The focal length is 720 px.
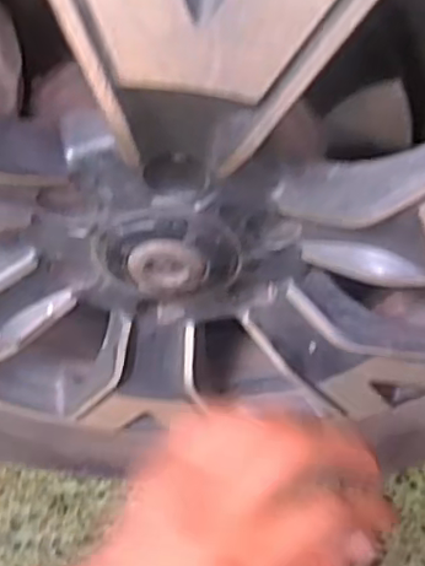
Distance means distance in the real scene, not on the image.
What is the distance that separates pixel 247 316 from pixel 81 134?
0.574ft

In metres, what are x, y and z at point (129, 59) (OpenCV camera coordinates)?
(-0.033, -0.088, 0.303)

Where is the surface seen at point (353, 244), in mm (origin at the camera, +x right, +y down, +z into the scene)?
(83, -21, 429)

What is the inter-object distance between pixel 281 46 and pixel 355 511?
19.2 centimetres

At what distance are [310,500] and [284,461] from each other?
0.065 ft

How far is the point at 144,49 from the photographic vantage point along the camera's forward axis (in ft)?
0.982

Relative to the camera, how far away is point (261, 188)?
0.416 metres

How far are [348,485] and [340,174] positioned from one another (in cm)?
17.2

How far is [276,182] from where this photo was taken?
41.1cm

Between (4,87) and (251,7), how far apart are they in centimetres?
16.9

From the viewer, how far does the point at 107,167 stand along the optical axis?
400 millimetres

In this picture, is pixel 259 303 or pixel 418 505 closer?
pixel 259 303

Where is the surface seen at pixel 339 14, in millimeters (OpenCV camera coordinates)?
(48, -100, 285)

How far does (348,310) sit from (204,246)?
0.115 meters

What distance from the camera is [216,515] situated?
299 millimetres

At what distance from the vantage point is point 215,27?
292 mm

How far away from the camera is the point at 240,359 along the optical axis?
614mm

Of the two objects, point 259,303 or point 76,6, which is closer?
point 76,6

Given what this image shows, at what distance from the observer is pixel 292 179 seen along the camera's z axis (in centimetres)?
40.8

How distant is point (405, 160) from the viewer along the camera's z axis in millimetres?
368

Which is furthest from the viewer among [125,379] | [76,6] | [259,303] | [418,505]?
[418,505]

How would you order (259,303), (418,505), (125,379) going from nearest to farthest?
(259,303), (125,379), (418,505)
